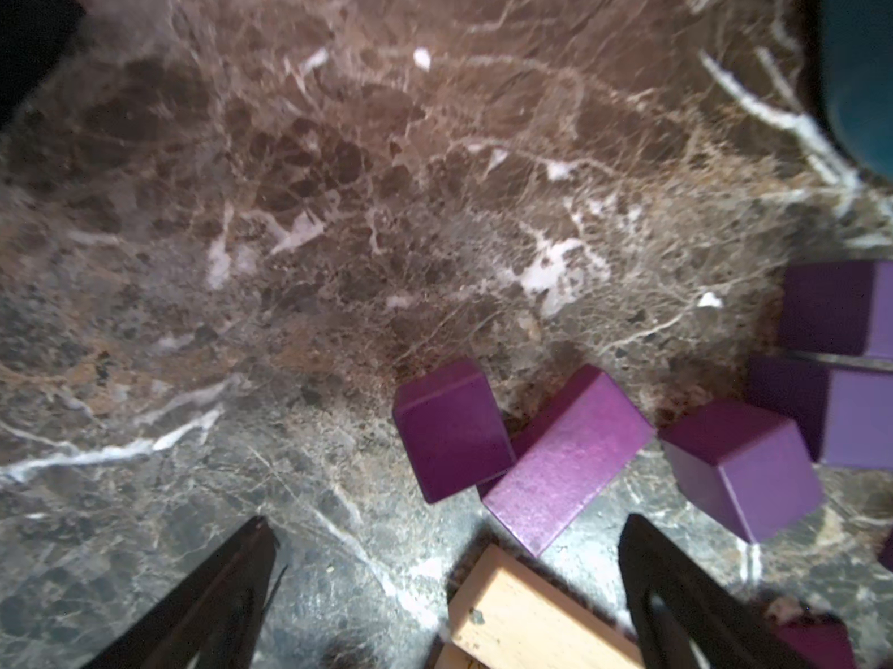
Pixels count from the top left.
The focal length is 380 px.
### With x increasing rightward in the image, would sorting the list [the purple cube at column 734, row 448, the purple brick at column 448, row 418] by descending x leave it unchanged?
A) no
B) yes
B)

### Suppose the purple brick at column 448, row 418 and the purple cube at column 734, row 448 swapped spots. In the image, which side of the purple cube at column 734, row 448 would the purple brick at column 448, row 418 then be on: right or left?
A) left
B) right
B)

